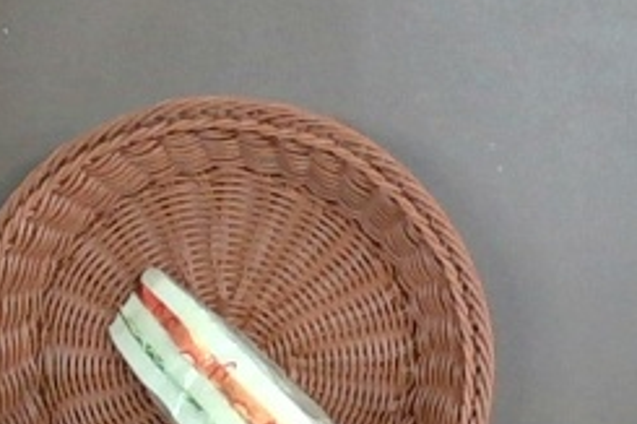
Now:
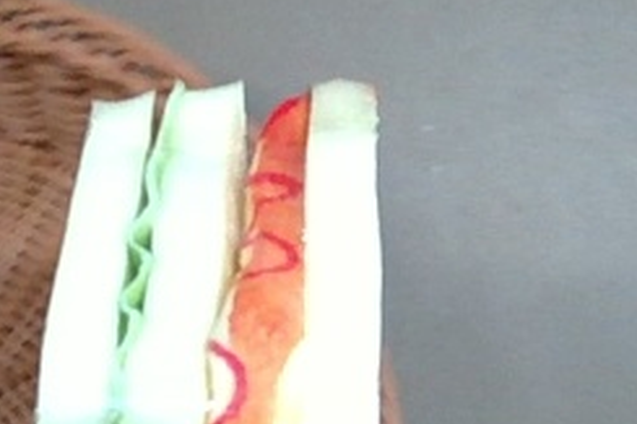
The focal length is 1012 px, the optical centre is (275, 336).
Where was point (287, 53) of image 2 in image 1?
[408, 108]
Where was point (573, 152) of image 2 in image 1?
[578, 152]
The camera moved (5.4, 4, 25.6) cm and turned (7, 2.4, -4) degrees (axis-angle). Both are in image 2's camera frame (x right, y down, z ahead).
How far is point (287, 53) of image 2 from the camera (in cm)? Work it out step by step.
Match in image 1: (408, 108)
Lens distortion: small
Corrected for the turn = (408, 108) rotated by (-7, -2.4, 4) degrees = (374, 244)
Parallax in y = 244 - 53 = 191 px
Pixels from centre = 244 - 336 = -92 px
Depth = (focal length · move down - pixels from centre · move ahead) / parallax = (1012 · 4 - (-92) · 25.6) / 191 = (4048 - (-2355.2)) / 191 = 6403.2 / 191 = 33.5 cm
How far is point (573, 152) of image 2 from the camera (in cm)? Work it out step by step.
Match in image 1: (578, 152)
Lens distortion: small
Corrected for the turn = (578, 152) rotated by (-7, -2.4, 4) degrees = (536, 298)
Parallax in y = 298 - 152 = 146 px
Pixels from centre = 298 - 336 = -38 px
Depth = (focal length · move down - pixels from centre · move ahead) / parallax = (1012 · 4 - (-38) · 25.6) / 146 = (4048 - (-972.8)) / 146 = 5020.8 / 146 = 34.4 cm
